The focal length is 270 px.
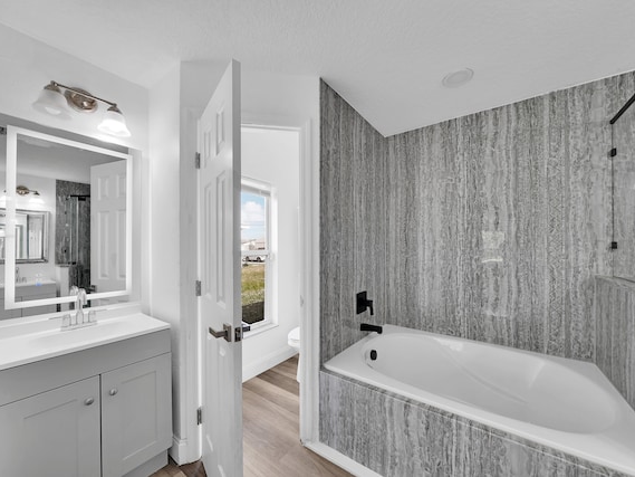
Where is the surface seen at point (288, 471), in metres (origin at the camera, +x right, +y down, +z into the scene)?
(-0.16, 1.33, 1.56)

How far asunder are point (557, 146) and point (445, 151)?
73 cm

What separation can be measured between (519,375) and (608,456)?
868 millimetres

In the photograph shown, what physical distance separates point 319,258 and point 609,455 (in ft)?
4.97

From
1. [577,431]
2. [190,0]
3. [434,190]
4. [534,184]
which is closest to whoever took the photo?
[190,0]

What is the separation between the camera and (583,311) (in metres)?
1.68

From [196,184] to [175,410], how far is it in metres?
1.33

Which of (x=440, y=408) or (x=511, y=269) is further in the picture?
(x=511, y=269)

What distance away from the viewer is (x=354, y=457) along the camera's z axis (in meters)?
1.55

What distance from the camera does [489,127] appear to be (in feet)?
6.58

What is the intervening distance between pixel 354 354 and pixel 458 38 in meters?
1.97

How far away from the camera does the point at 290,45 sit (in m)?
1.46

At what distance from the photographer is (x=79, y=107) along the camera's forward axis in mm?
1623

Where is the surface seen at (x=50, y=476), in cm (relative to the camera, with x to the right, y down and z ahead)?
(-112, 101, 122)

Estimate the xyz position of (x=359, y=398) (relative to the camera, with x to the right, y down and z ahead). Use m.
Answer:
(0.25, 0.91, 1.54)

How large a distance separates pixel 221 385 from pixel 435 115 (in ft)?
7.71

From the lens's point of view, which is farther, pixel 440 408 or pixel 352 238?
pixel 352 238

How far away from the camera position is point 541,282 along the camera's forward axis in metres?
1.81

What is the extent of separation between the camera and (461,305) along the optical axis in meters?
2.15

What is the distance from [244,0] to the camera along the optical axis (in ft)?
3.91

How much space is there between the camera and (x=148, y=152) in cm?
190

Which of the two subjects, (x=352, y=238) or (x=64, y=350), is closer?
(x=64, y=350)

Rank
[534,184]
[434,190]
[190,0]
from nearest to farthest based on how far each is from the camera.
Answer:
[190,0] < [534,184] < [434,190]
